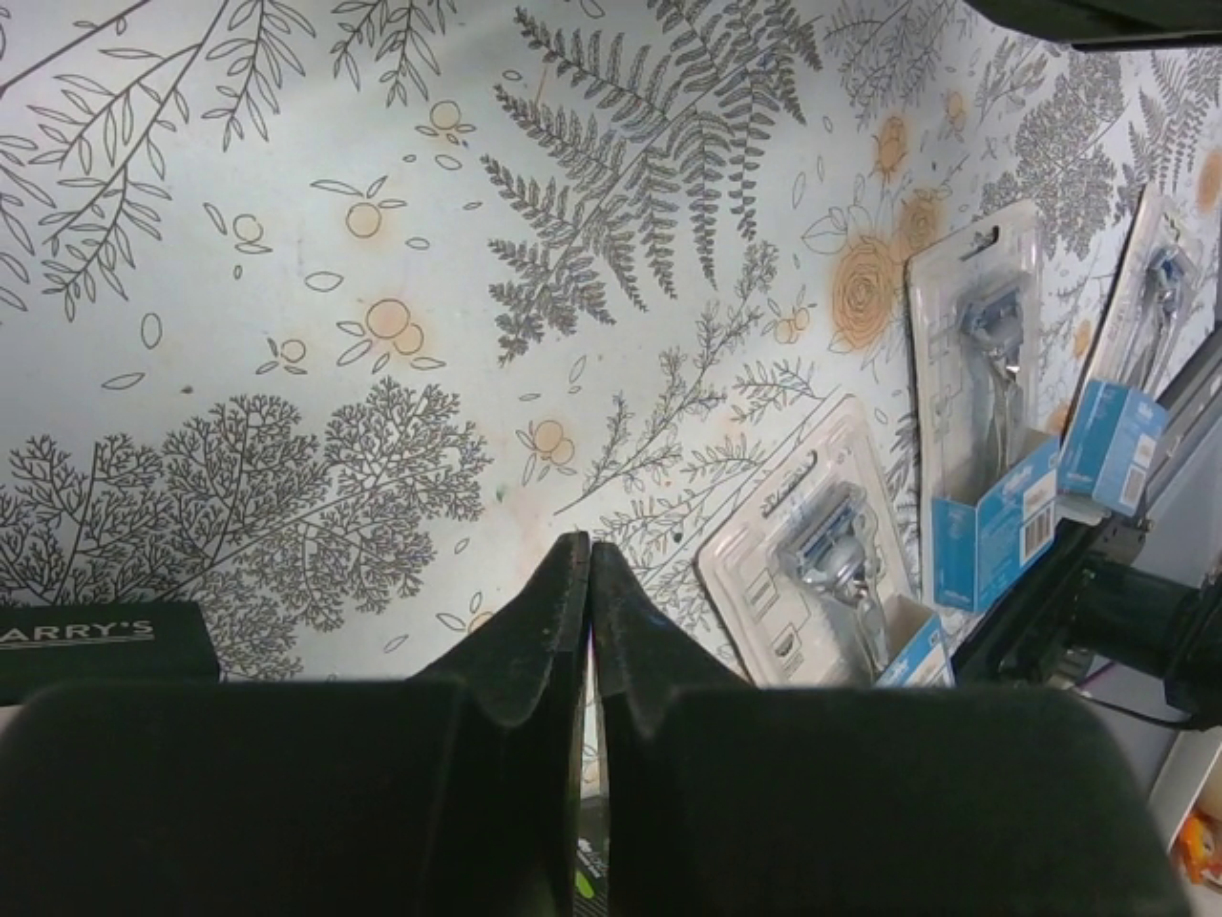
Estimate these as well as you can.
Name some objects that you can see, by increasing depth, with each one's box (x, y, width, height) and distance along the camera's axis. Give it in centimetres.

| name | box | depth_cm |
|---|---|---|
| dark green Harry's box | [0, 602, 220, 105] | 15.4 |
| razor blister package | [697, 397, 254, 289] | 29.6 |
| razor blister package | [909, 201, 151, 426] | 37.6 |
| razor blister package | [1058, 185, 143, 338] | 42.8 |

